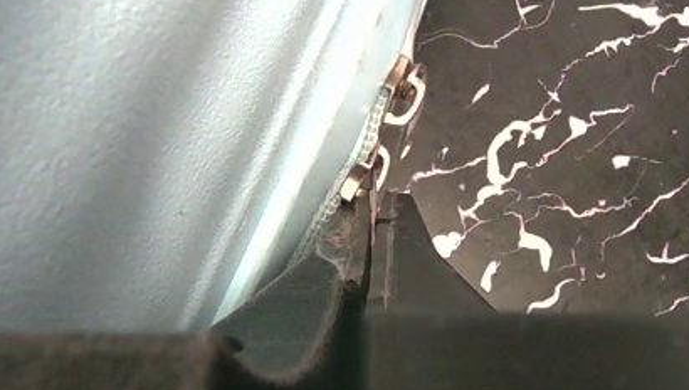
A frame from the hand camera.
(1) Please tell me the depth of the spot at (414, 118) as seen from the camera.
Solution: 27.3 centimetres.
(2) Judge whether the spot at (592, 10) lies more than 15 centimetres away from the camera.
Solution: Yes.
(3) How far does the spot at (513, 197) lie from the point of view of this shot?
Solution: 26.7 centimetres.
(4) Could you estimate how far the spot at (610, 173) is from the camera?
Solution: 26.9 centimetres.
(5) Please give distance of the spot at (592, 10) from the spot at (486, 214).
Solution: 9.7 centimetres.
(6) Find out if the spot at (533, 288) is farther than 36 centimetres from the camera
Solution: No.
(7) Estimate the true distance between the spot at (414, 118) and the spot at (533, 288).
Solution: 7.6 centimetres.
